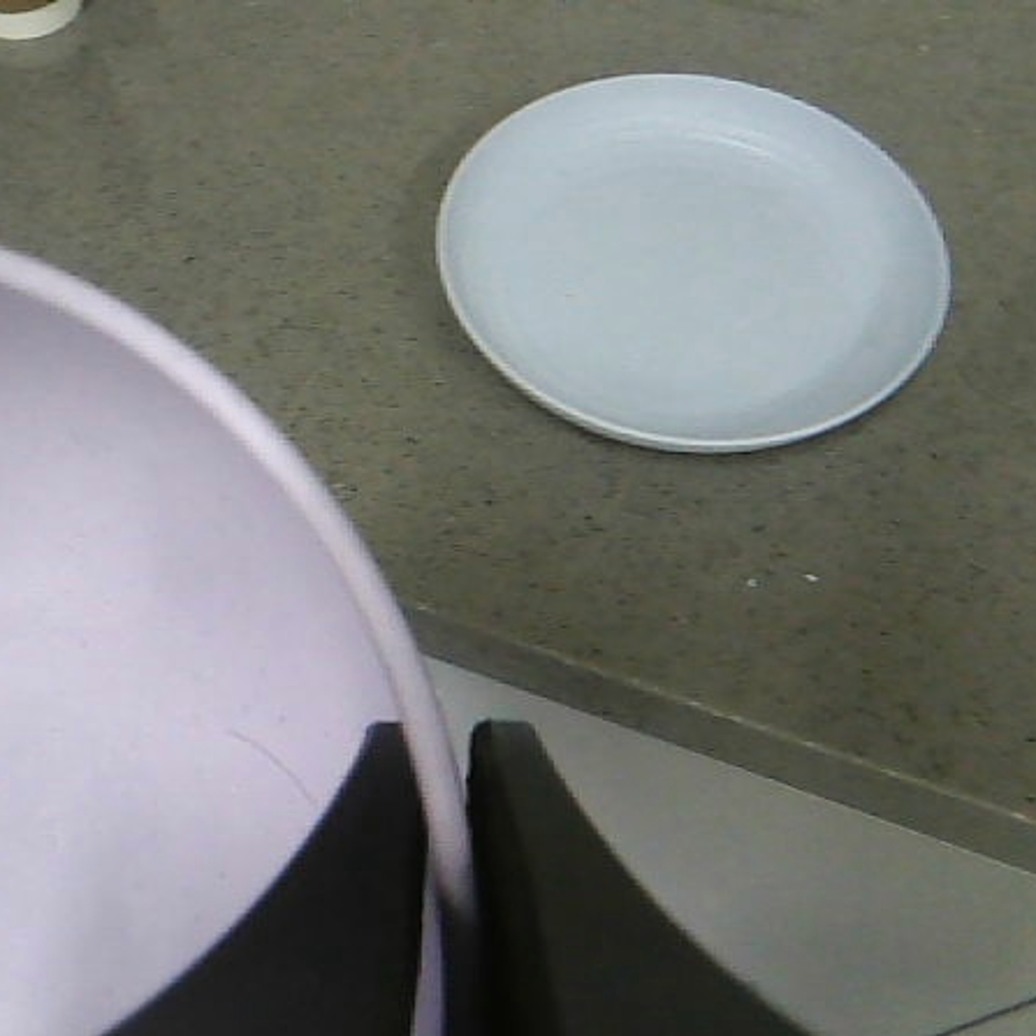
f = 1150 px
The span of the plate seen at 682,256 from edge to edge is 9.0 inches.
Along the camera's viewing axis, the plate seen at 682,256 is 21.2 inches out.
